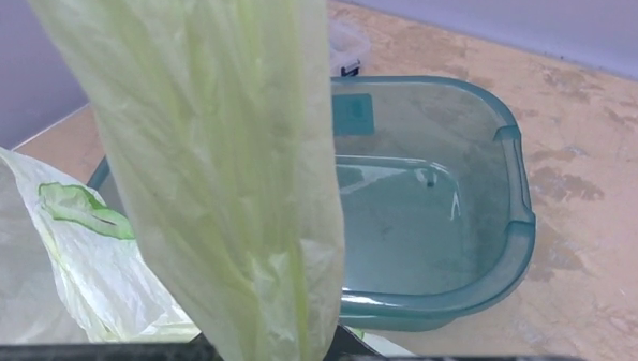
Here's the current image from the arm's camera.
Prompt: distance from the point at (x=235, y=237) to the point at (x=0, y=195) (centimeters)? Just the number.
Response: 22

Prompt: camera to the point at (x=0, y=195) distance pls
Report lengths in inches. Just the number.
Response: 9

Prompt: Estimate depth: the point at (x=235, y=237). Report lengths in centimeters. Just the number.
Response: 7

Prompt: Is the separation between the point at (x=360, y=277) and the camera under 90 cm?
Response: Yes.

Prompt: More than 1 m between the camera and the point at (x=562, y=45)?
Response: No.

